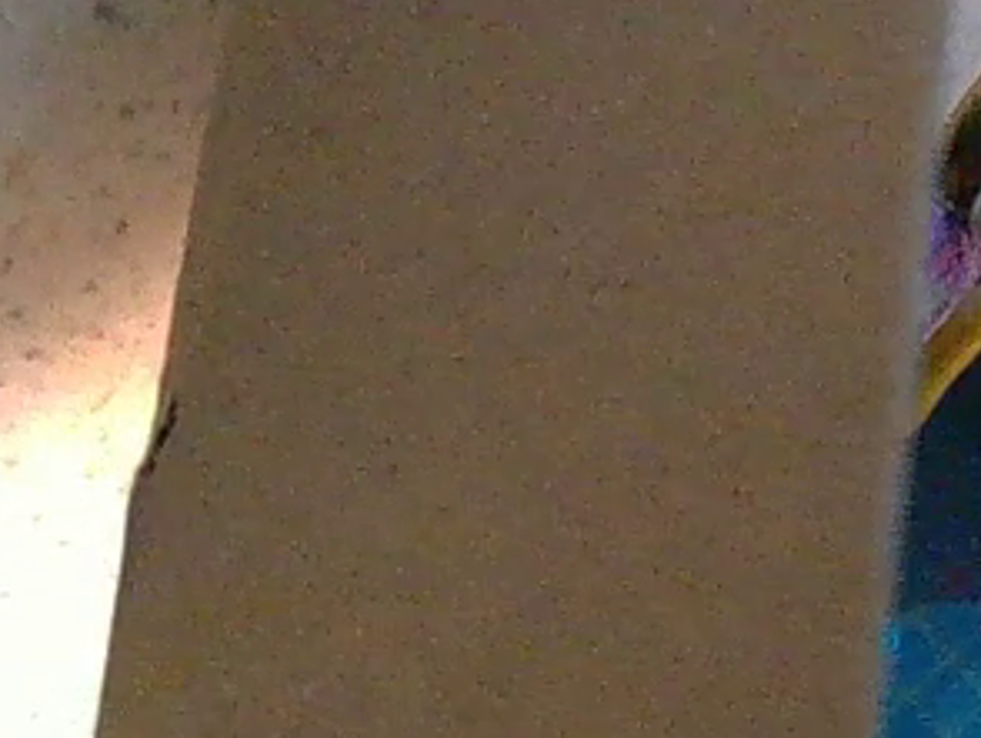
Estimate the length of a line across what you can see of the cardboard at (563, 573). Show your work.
Physical span ≈ 5.1 cm
Endpoints: (131, 529), (881, 606)
Apparent span = √((881 − 131)² + (606 − 529)²) = 754 px
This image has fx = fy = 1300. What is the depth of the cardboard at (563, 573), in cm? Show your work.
Distance = focal length × physical span / apparent span = 1300 × 5.1 / 754 = 8.8 cm
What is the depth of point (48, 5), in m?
0.106
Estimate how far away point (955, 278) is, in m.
0.438
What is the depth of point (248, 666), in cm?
8.7
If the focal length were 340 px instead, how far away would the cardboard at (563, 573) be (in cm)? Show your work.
Distance = focal length × physical span / apparent span = 340 × 5.1 / 754 = 2.3 cm
